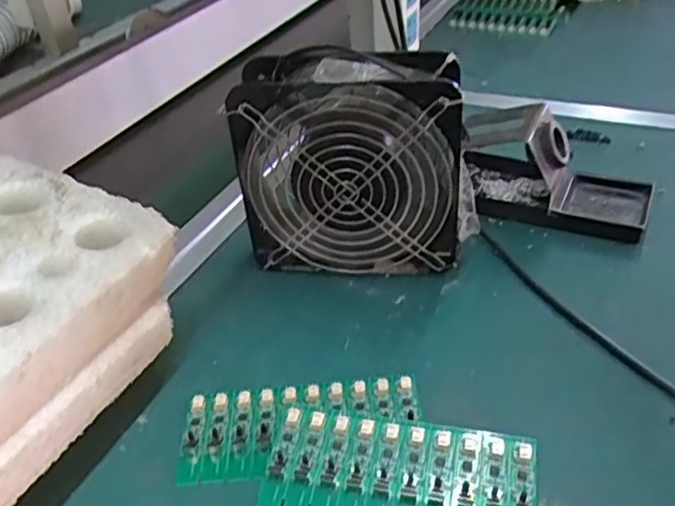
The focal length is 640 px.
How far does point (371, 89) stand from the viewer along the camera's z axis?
1.265 ft

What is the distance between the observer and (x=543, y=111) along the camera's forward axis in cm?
50.1

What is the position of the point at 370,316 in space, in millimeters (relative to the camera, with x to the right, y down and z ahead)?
(23, 43, 435)

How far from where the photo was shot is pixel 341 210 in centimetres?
43.8

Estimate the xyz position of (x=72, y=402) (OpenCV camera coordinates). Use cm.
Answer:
(-13.4, 7.6, 32.3)

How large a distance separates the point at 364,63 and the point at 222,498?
26.5 cm

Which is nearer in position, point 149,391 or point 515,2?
point 149,391

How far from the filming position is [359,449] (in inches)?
13.61

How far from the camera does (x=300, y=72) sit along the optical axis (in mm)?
413

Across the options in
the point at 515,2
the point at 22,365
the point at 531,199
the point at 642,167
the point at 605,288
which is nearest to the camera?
the point at 22,365

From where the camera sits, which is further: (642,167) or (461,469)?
(642,167)

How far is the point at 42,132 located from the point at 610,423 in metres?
0.528

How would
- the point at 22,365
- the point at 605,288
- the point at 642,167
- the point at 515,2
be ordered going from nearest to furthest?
1. the point at 22,365
2. the point at 605,288
3. the point at 642,167
4. the point at 515,2

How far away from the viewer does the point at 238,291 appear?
46.1cm

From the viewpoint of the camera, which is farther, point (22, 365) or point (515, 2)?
point (515, 2)

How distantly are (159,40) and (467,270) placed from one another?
45.6 cm

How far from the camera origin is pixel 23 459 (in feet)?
0.988

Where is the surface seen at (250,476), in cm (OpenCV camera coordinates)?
(-4.8, 12.2, 34.6)

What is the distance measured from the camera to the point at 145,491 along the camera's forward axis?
1.134ft

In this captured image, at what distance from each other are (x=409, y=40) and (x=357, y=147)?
0.321m

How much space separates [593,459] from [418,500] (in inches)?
3.88

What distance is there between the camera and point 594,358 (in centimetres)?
39.1

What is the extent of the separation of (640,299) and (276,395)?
0.828 feet
